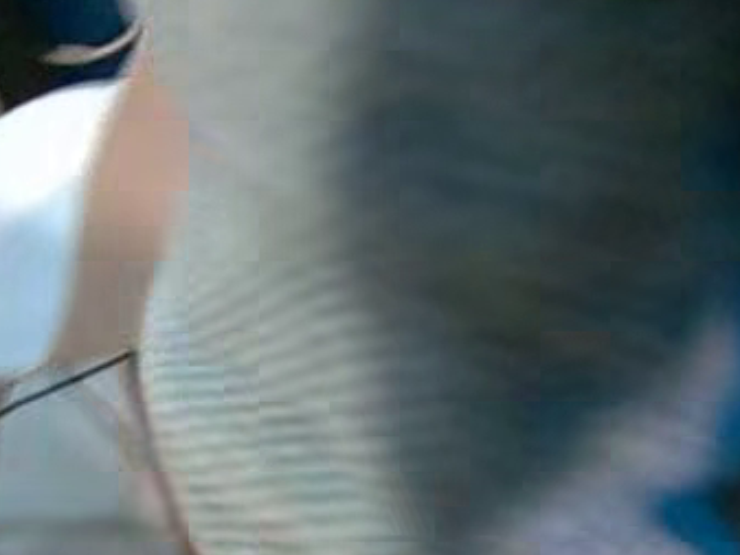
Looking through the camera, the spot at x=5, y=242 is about 31.6 in away.
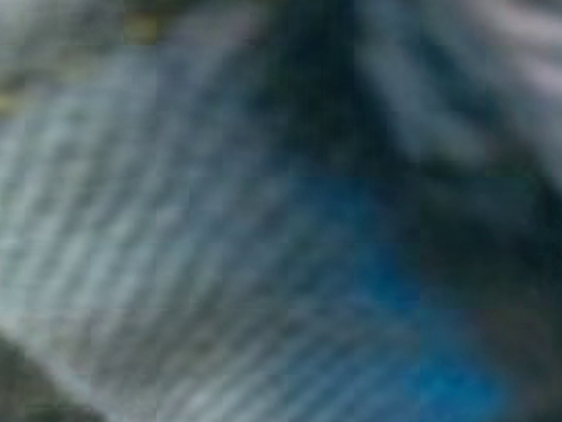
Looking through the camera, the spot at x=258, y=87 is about 2.0 in away.
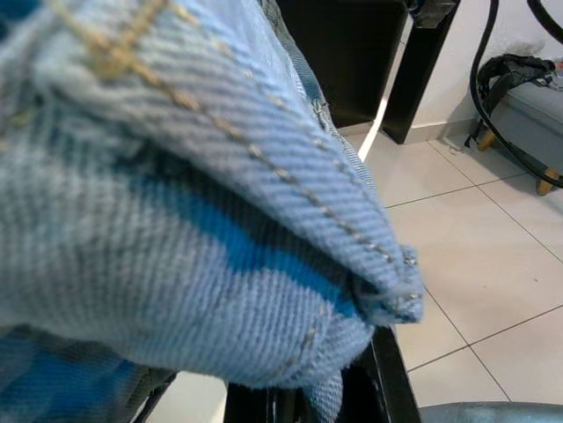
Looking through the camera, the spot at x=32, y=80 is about 1.6 in away.
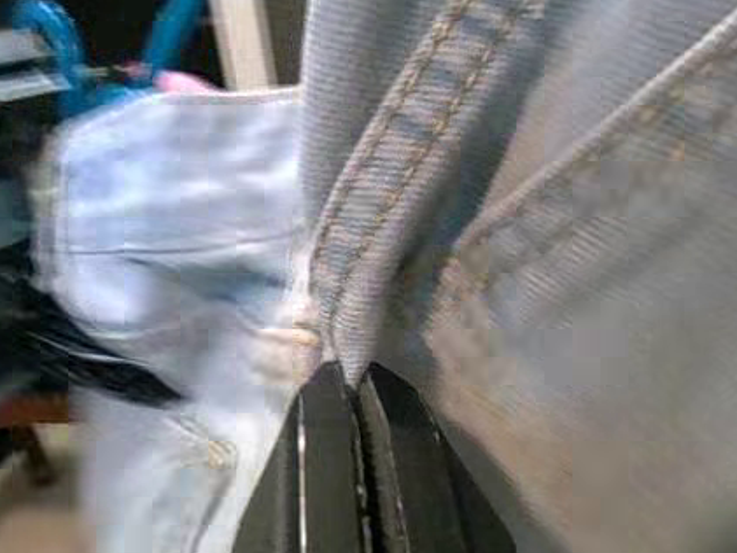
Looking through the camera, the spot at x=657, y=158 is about 3.3 in away.
